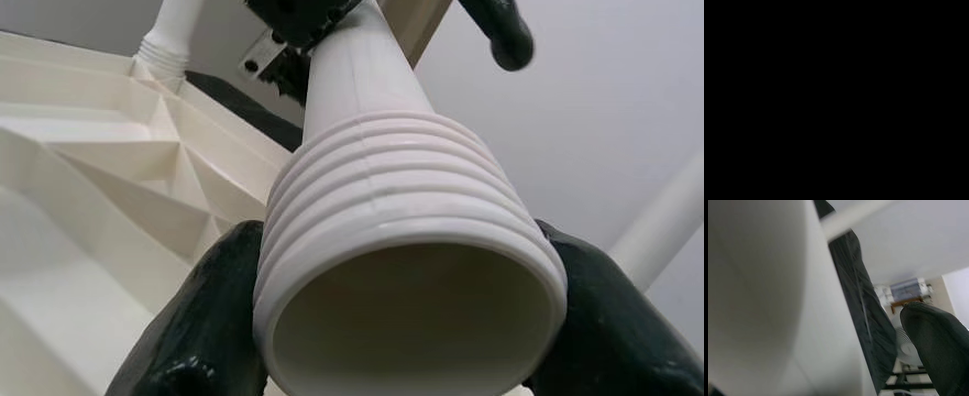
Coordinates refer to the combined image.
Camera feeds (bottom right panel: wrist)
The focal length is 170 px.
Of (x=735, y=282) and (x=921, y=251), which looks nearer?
(x=735, y=282)

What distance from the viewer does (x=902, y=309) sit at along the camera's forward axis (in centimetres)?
9.7

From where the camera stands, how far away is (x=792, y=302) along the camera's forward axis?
0.102 meters

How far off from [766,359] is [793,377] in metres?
0.017

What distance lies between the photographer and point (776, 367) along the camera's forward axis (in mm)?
87

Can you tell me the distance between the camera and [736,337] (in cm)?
8.9

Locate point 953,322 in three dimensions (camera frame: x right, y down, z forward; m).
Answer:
(0.046, 0.010, 0.067)

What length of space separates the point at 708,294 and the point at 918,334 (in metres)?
0.114

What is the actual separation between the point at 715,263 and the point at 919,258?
3.180 feet

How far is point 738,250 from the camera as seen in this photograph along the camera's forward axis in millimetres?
96

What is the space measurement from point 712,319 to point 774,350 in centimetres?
3.9

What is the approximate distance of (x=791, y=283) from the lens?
0.108m

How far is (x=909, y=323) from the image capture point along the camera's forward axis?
0.089m

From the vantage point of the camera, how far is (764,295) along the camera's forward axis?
0.094 metres

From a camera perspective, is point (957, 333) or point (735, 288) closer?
point (957, 333)

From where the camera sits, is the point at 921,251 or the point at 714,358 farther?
the point at 921,251

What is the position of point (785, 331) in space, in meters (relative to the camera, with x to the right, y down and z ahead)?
(-0.031, 0.019, 0.093)

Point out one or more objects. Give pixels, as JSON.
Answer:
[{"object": "leg", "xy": [855, 292]}]
